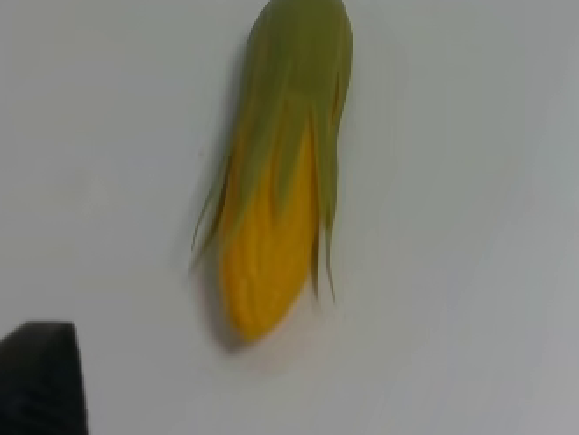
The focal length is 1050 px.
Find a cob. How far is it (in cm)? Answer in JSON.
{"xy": [281, 155], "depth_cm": 43.0}
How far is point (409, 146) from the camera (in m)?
0.486
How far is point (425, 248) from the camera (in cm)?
45.1
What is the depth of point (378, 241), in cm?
45.3
